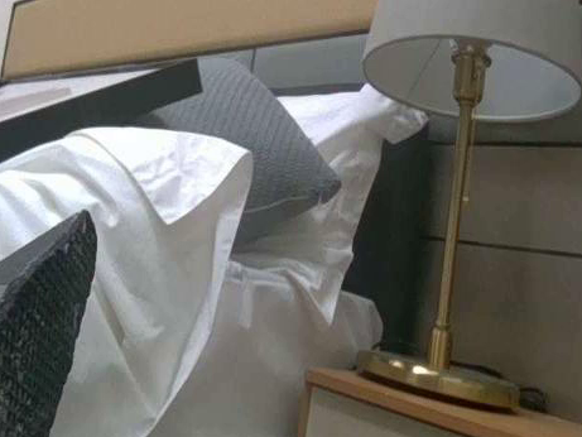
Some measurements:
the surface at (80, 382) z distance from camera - 53 centimetres
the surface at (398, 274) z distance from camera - 107 centimetres
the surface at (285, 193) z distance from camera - 85 centimetres
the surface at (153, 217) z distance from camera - 59 centimetres
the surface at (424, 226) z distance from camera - 109 centimetres
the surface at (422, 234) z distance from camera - 109 centimetres
